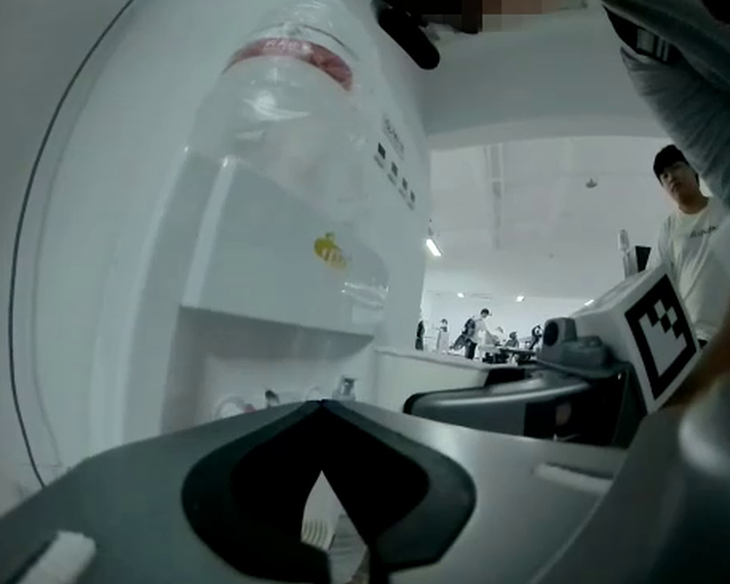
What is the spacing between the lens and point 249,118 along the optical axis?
0.699ft

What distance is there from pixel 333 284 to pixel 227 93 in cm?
27.0

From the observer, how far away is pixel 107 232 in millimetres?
203

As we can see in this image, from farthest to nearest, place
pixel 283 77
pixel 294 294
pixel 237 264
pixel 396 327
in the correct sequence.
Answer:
1. pixel 396 327
2. pixel 283 77
3. pixel 294 294
4. pixel 237 264

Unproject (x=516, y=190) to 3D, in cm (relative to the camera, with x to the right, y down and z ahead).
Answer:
(259.7, -167.0, 366.1)

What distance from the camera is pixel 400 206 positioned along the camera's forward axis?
1.158m

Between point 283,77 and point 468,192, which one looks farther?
point 468,192

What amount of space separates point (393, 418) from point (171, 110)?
1.551 feet

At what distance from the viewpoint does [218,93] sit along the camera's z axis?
213mm

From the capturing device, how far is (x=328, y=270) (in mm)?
222

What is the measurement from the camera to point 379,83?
957mm

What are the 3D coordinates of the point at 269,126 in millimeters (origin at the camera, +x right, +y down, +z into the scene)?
(-100, -185, 221)

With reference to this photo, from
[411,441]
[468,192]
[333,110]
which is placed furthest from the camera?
[468,192]

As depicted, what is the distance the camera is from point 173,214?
10.7 cm

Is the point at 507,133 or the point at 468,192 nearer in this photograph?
the point at 507,133

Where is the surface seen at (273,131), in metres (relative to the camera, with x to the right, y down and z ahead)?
(-0.096, -0.180, 0.224)

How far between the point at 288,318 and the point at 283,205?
0.089m

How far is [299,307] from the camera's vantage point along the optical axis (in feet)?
0.633

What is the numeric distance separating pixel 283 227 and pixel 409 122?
1575 millimetres

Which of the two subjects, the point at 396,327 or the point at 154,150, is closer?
the point at 154,150

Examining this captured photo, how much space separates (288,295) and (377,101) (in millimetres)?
1163

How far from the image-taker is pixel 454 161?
11.019 ft

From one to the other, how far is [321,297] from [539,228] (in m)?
5.729
